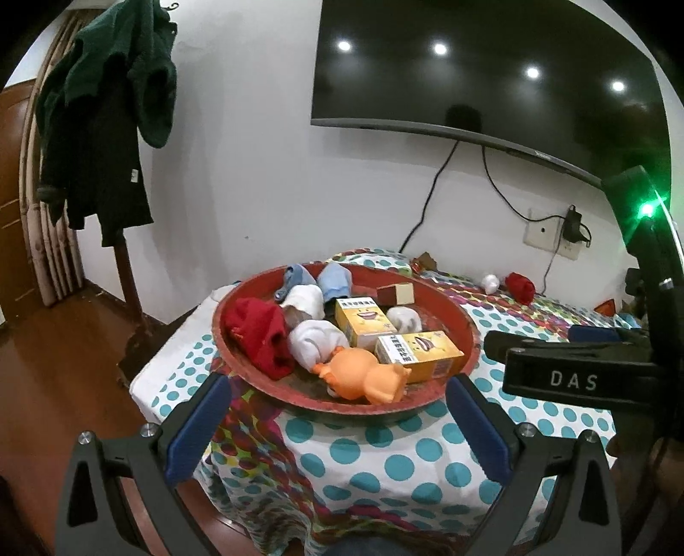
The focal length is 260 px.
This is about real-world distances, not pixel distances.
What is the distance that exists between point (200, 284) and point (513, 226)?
1.02m

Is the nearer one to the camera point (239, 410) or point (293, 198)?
point (239, 410)

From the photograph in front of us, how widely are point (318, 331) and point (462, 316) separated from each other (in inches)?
7.97

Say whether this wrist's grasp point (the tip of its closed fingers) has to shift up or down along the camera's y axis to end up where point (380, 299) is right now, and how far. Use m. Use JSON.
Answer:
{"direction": "up", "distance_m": 0.029}

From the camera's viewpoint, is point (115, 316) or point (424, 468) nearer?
point (424, 468)

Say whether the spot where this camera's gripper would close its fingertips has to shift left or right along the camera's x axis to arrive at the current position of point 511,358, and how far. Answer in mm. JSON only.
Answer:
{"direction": "right", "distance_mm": 75}

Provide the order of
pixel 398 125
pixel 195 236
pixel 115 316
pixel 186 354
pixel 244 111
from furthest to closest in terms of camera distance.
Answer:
pixel 115 316, pixel 195 236, pixel 244 111, pixel 186 354, pixel 398 125

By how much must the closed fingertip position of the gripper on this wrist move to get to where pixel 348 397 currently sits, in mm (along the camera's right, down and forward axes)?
(10, 55, 90)

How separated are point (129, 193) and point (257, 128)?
0.42 metres

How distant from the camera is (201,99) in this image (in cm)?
59.8

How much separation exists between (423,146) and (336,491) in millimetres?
618

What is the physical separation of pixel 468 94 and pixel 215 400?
565 mm

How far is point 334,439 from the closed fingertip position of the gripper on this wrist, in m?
0.11

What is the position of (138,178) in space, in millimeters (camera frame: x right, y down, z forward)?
(-612, -361, 577)

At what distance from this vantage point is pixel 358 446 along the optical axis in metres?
0.19

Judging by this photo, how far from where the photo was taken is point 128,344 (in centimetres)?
83.2

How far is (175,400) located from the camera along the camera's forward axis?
362 millimetres

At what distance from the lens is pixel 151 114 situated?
47.8cm

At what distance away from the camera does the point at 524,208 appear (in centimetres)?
46.4

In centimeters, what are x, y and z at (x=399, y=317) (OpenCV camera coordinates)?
(7.6, 2.7, 31.6)

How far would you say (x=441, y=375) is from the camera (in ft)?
0.87

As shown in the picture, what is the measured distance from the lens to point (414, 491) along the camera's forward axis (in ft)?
0.51

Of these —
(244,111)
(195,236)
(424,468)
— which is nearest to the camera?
(424,468)

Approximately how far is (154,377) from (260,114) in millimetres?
690

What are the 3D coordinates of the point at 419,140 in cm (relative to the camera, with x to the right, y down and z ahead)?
(18.2, -34.6, 49.2)

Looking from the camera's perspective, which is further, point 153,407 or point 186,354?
point 186,354

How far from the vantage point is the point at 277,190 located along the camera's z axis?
65.7 cm
